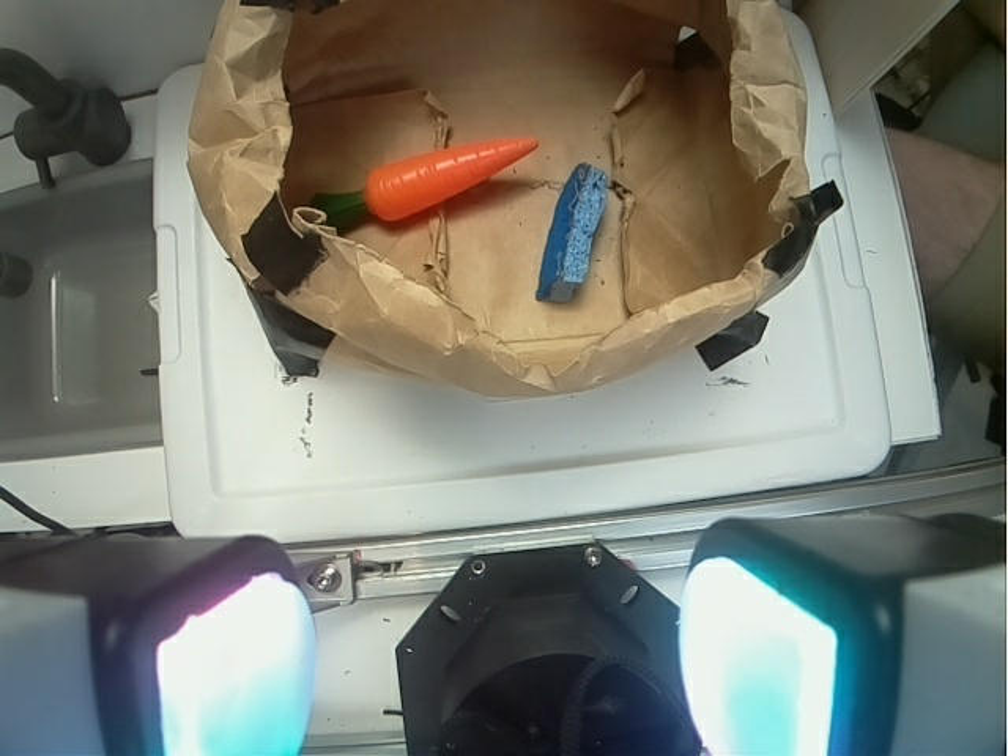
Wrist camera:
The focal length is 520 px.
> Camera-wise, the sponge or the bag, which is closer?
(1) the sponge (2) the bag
(2) the bag
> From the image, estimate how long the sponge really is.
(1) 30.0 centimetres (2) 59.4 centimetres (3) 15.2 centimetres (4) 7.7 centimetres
(4) 7.7 centimetres
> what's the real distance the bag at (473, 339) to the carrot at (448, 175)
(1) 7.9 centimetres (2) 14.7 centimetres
(2) 14.7 centimetres
